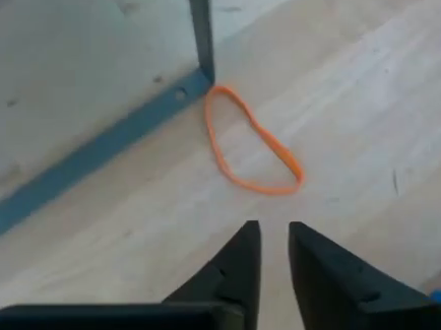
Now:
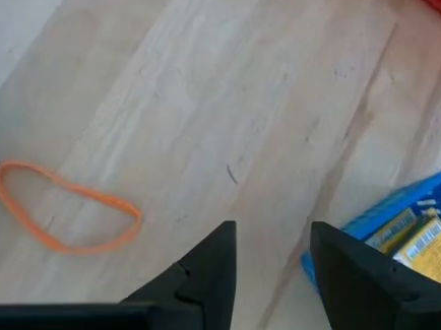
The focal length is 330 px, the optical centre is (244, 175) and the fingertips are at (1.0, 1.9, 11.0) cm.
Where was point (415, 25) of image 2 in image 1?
out of view
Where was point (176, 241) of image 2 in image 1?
[321, 217]
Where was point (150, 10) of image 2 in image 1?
[383, 12]
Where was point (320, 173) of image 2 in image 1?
out of view
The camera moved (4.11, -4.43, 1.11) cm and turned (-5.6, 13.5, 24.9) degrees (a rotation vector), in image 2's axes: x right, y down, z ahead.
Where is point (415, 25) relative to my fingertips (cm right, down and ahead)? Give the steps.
Same point in image 1: out of view, so can't triangulate
Depth by eye ≈ 24.7 cm
Right of the camera ≈ 12.9 cm
Down from the camera ≈ -11.4 cm
Offset = (right, down, depth) − fingertips = (12.9, -11.4, 24.7) − (1.0, 1.9, 11.0) = (11.9, -13.3, 13.7) cm
If I closed now, would that point be between the fingertips? no
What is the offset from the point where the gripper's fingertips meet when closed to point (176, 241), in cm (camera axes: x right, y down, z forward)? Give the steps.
Same point in image 1: (321, 217)
Lens distortion: small
Corrected for the turn = (321, 217) rotated by (5.6, -13.5, -24.9) degrees = (247, 166)
Disparity in y = 166 − 241 = -75 px
Pixels from centre = 166 − 175 = -9 px
Depth = (focal length × move down − pixels from centre × move ahead) ÷ disparity = (330 × (-4.43) − (-9) × 1.11) ÷ (-75) = (-1461.9 − (-9.99)) ÷ (-75) = -1451.91 ÷ (-75) = 19.4 cm
Right of the camera = (x − centre x) × depth ÷ focal length = (176 − 244) × 19.4 ÷ 330 = -4.0 cm
Down from the camera = (y − centre y) × depth ÷ focal length = (241 − 175) × 19.4 ÷ 330 = 3.9 cm
Offset = (right, down, depth) − fingertips = (-4.0, 3.9, 19.4) − (1.0, 1.9, 11.0) = (-5.0, 2.0, 8.4) cm
If I closed now, would that point be between the fingertips? no
